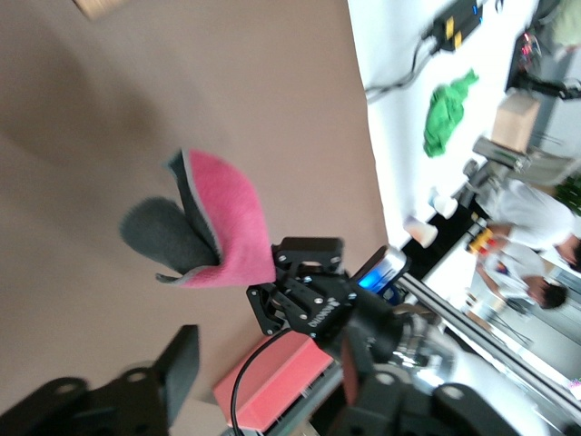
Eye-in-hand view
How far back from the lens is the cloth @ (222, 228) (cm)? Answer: It's about 31.3 cm away.
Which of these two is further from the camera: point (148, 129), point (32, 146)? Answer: Point (148, 129) is further.
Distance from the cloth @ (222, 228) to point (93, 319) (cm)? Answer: Best guess: 38.5 cm.
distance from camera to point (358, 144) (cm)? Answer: It's roughly 78.4 cm from the lens.
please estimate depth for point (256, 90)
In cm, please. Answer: Its depth is about 53.8 cm.
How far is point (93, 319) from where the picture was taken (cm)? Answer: About 55.8 cm from the camera.
